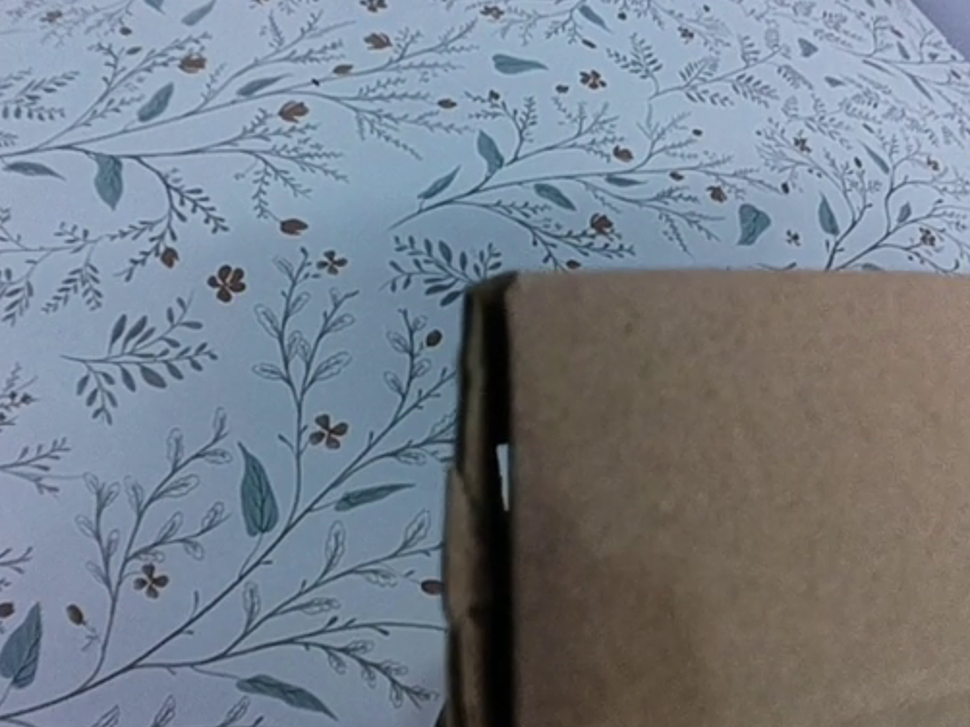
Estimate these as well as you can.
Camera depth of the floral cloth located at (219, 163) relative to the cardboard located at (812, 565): farther.
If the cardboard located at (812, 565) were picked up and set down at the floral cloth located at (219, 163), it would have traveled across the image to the left.
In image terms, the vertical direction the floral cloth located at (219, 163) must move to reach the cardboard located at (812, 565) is down.
